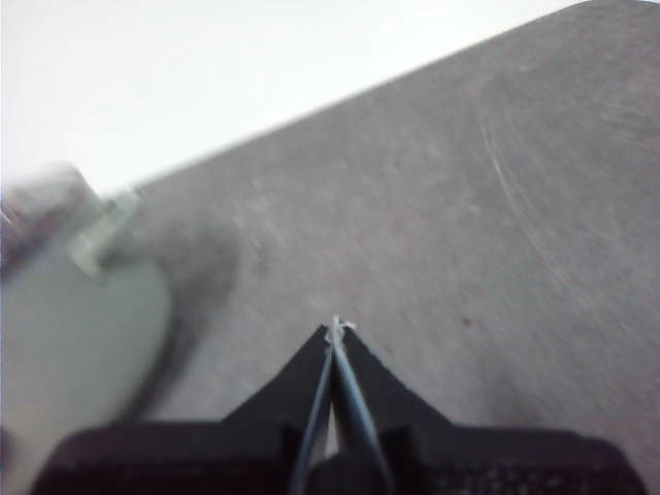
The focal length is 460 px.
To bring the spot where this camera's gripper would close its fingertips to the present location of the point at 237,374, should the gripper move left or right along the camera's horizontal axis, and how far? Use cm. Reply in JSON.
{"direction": "left", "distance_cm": 7.3}

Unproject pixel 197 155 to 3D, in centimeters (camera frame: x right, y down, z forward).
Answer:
(-23.4, -15.1, 77.5)

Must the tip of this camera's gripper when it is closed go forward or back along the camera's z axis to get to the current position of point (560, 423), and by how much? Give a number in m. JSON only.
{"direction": "forward", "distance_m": 0.100}

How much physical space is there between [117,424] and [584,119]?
46.1 cm

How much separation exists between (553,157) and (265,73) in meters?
0.467

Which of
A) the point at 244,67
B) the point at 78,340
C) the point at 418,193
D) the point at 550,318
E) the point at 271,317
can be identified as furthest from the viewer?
the point at 244,67

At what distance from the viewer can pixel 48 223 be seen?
0.291 metres

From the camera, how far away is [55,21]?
651 millimetres

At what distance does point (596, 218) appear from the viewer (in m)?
0.321

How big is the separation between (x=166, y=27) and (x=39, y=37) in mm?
182

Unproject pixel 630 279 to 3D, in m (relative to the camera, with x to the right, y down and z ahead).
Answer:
(0.169, 0.020, 0.270)

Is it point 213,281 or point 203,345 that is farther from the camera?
point 213,281

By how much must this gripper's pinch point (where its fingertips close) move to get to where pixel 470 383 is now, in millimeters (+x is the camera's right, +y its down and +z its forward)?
(72, 46, 134)

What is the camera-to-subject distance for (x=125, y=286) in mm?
328

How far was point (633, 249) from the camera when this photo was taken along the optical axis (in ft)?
0.943

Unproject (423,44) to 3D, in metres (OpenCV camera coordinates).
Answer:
(0.128, -0.302, 0.701)

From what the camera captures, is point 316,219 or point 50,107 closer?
point 316,219

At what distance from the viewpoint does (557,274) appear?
0.965 feet

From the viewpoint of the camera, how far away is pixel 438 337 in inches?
11.42

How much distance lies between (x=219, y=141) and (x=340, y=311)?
20.28 inches

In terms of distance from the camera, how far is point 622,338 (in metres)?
0.245

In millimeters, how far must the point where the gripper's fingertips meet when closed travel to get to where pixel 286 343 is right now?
223

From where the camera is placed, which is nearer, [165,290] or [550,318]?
[550,318]

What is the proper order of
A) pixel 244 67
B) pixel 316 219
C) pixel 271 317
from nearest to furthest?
pixel 271 317 < pixel 316 219 < pixel 244 67

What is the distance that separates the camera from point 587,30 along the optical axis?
0.593 m

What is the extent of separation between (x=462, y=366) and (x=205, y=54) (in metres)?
0.611

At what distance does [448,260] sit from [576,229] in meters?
0.088
